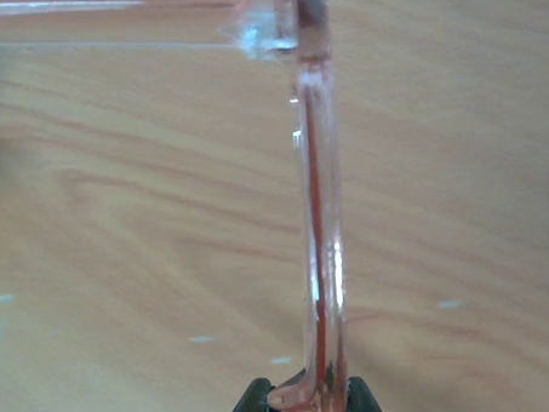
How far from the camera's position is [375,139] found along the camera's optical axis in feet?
0.652

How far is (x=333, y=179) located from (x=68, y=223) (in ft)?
0.419

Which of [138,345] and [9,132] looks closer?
[138,345]

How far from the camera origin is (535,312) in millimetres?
164

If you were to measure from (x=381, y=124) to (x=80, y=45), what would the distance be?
163 millimetres

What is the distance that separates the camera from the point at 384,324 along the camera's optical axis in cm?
17.7

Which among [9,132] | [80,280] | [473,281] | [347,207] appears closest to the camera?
[473,281]

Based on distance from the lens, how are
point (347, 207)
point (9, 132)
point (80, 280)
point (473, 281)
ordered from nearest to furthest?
point (473, 281) < point (347, 207) < point (80, 280) < point (9, 132)

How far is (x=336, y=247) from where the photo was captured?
18.9cm

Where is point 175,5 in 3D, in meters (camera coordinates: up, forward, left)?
(0.099, 0.243, 0.049)

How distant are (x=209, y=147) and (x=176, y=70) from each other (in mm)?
45

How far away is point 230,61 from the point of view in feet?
0.748

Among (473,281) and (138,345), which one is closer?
(473,281)

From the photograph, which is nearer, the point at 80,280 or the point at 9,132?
the point at 80,280

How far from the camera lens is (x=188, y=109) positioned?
0.747ft

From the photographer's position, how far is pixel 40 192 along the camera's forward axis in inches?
9.39

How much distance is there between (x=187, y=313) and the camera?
200 millimetres

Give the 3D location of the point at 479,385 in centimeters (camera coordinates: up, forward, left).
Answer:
(-6.5, 16.3, -7.4)

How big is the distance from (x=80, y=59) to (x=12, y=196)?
78 mm

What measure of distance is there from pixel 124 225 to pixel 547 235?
177mm

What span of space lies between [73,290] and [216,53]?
12.8 cm

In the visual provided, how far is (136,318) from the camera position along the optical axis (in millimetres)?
206

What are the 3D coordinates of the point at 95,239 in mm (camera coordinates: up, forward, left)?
(-16, 223, 83)
